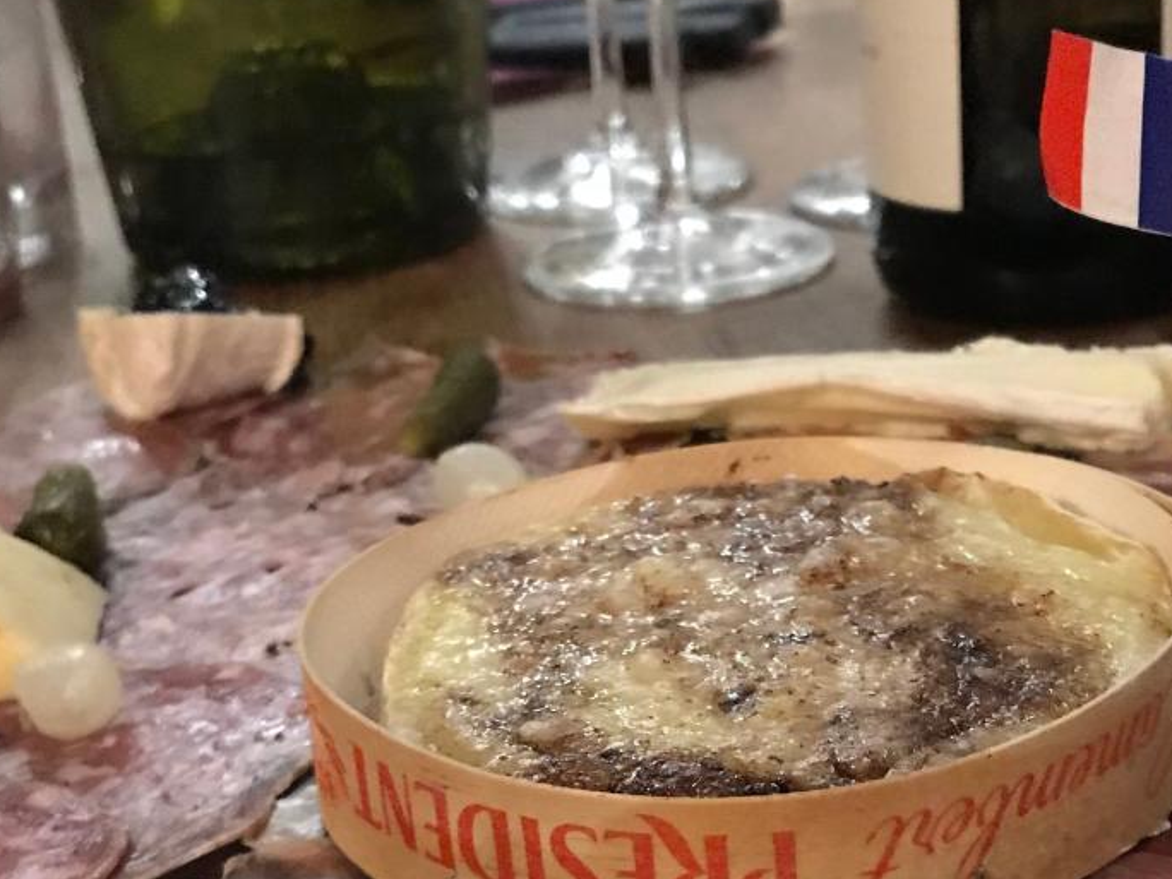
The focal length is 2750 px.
**Question:** Quick one: depth of the spot at pixel <1052, 485> in m?
**Answer:** around 0.389 m

**Question:** From where this photo was taken, how far away is the cheese slice at pixel <902, 394> in m?
**Answer:** around 0.429 m

**Question:** Is distance camera to the baked camembert cheese smaller than 0.68 m? Reply YES or NO.
**Answer:** YES

